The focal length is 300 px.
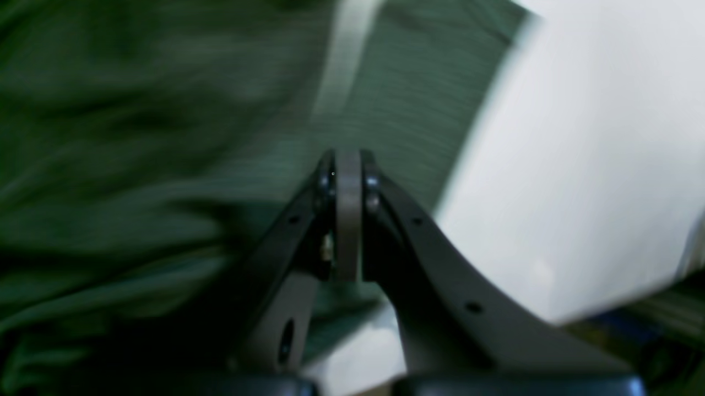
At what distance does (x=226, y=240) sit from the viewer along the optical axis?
5.82 inches

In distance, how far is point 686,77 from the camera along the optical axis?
282 mm

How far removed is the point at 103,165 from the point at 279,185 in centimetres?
7.3

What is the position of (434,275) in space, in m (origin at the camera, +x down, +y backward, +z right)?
(0.016, -0.064, 0.017)

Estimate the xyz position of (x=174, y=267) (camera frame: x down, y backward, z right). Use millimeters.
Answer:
(32, -141, -84)

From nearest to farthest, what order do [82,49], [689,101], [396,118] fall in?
1. [82,49]
2. [396,118]
3. [689,101]

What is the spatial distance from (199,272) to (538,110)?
0.782 ft

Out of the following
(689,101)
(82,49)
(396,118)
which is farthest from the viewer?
(689,101)

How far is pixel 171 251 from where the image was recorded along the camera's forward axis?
14.0 cm

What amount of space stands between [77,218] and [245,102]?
0.282ft

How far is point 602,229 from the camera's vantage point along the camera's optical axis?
27.0 cm

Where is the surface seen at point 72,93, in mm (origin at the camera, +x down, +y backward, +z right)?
(-41, -117, -111)

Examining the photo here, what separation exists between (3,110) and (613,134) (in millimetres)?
379

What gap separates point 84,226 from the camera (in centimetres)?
12.6

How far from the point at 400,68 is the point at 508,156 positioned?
0.102 meters

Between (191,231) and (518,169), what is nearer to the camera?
(191,231)

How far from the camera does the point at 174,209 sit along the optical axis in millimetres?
137

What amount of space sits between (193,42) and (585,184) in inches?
11.52

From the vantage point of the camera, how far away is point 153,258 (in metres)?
0.138

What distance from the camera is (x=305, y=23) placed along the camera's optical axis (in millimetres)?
145

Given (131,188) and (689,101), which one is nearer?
(131,188)

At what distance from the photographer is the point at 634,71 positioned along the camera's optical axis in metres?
0.249

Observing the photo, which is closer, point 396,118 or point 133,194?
point 133,194
